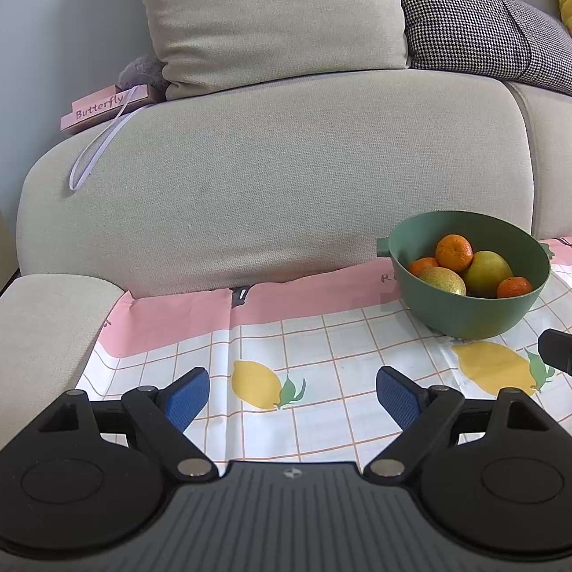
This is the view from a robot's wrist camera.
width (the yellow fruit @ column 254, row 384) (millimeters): 52
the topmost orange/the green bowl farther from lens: topmost orange
